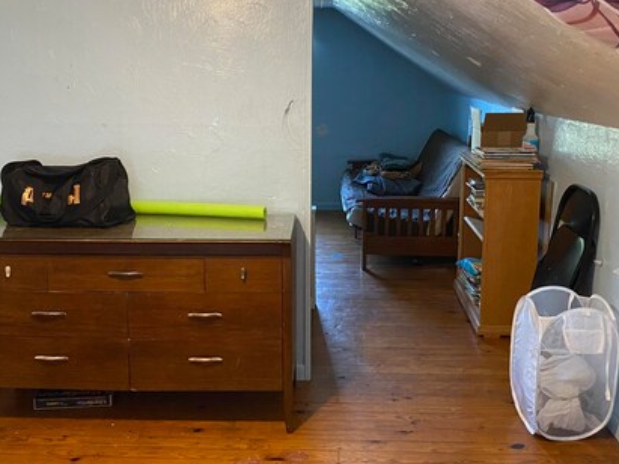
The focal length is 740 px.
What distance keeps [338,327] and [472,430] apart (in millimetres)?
1211

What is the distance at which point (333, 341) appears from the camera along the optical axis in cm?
379

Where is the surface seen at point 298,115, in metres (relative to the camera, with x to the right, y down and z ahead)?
(-0.04, -0.50, 3.11)

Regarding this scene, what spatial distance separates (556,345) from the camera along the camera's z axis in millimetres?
2729

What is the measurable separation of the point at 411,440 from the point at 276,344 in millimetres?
627

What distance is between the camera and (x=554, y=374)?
2738 millimetres

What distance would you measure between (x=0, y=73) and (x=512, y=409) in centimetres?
257

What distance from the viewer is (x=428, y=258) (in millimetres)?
5336

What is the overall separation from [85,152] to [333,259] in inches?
99.2

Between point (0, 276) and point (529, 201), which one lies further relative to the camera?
point (529, 201)

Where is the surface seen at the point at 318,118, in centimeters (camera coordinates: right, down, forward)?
(9, -111, 716)

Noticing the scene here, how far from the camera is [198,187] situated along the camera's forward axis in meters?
3.20

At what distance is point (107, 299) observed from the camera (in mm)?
2776

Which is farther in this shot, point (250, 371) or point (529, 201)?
point (529, 201)

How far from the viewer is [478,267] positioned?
13.2ft

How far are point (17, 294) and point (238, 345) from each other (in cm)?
85

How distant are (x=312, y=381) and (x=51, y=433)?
1.10 meters

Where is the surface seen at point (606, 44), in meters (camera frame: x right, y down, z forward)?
(0.78, -0.49, 1.90)

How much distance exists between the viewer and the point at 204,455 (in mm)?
2717

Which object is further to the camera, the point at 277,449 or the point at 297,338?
the point at 297,338

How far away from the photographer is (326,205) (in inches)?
286
